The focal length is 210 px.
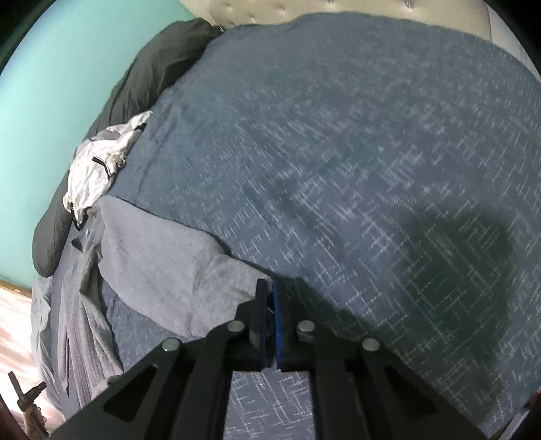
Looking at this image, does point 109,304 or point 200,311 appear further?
point 109,304

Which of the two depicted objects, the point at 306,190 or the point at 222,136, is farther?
the point at 222,136

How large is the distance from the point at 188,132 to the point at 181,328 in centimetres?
33.4

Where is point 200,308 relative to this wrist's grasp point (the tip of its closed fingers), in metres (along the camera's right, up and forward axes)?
(-0.061, -0.031, 0.038)

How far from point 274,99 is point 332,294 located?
9.47 inches

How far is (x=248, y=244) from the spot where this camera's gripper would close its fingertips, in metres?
0.052

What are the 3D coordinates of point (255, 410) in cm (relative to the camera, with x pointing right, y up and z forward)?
(-0.9, -13.2, 11.2)

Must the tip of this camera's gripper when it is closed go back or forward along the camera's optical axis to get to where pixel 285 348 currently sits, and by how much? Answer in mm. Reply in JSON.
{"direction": "back", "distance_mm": 59}

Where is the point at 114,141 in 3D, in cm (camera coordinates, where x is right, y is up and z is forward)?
(-56.0, 32.9, 55.3)

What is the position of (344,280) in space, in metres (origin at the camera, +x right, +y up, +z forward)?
(0.048, -0.031, 0.123)

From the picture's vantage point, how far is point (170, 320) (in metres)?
0.181

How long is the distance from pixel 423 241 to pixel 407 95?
0.478 ft

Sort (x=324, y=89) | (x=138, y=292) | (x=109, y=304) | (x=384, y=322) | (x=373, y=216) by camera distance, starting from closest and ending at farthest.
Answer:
(x=384, y=322)
(x=373, y=216)
(x=324, y=89)
(x=138, y=292)
(x=109, y=304)

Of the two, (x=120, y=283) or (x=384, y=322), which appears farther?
(x=120, y=283)

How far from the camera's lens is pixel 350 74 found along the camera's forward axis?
0.176 meters

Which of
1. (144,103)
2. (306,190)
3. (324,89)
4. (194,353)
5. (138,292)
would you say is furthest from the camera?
(144,103)

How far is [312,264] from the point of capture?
0.137 meters

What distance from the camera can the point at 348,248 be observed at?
0.129 m

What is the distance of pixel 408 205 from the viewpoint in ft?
0.379

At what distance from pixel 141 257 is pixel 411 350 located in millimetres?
312

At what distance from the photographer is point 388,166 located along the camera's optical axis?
13.1 cm

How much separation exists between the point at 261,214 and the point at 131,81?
97.5cm

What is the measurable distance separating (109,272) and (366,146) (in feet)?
1.434

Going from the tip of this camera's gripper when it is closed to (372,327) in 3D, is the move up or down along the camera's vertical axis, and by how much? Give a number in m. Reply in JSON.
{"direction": "down", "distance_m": 0.020}

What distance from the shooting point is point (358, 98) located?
0.534ft

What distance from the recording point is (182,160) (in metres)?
0.300

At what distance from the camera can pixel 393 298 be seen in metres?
0.103
